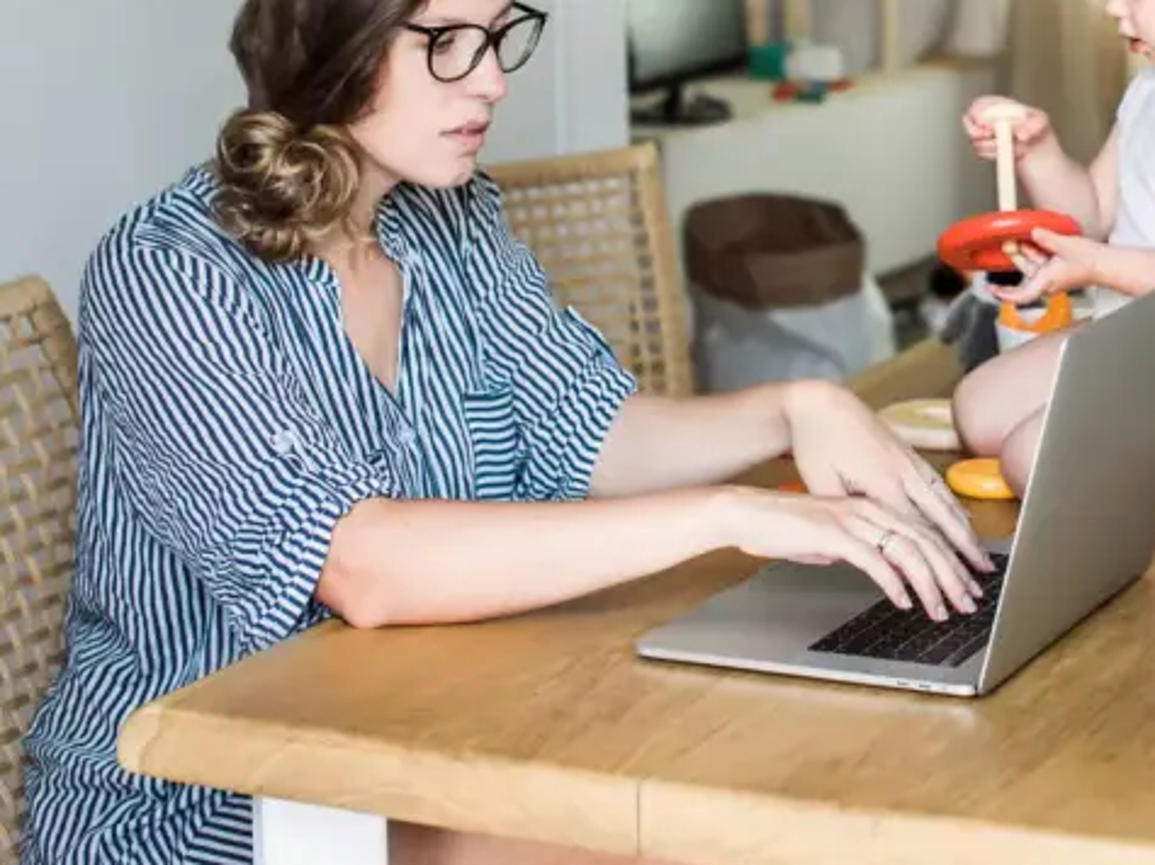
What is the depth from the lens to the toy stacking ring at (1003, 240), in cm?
224.6
